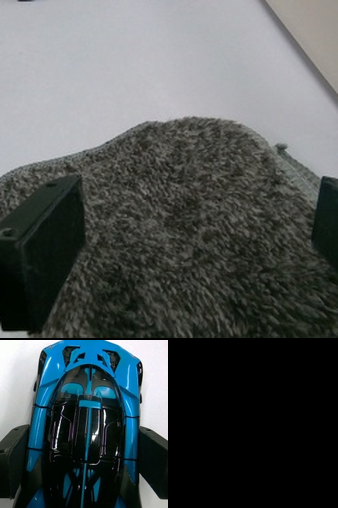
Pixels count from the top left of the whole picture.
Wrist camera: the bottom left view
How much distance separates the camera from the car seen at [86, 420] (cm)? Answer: It's roughly 7.7 cm from the lens.
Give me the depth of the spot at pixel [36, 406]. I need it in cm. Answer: 8.1 cm or so.
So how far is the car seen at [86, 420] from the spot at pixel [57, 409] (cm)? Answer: Estimated: 1.6 cm.
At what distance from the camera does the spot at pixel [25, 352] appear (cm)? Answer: It's about 12.4 cm away.
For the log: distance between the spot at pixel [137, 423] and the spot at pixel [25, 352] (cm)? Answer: Roughly 10.6 cm.
